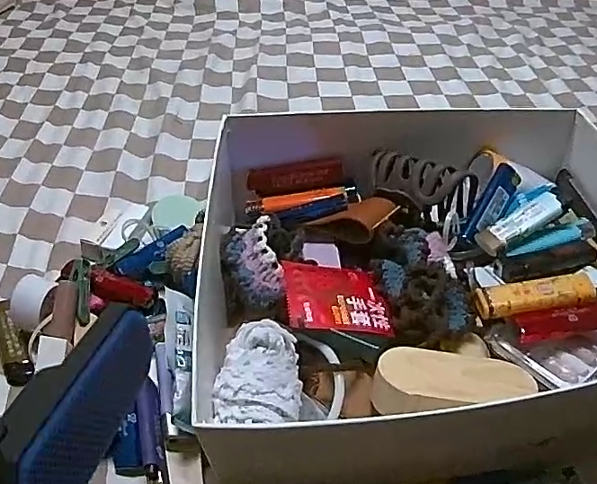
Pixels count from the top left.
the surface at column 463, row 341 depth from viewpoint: 32.5 cm
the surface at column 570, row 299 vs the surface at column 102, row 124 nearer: the surface at column 570, row 299
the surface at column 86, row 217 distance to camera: 49.7 cm
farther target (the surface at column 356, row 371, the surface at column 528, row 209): the surface at column 528, row 209
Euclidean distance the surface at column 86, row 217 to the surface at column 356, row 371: 31.2 cm
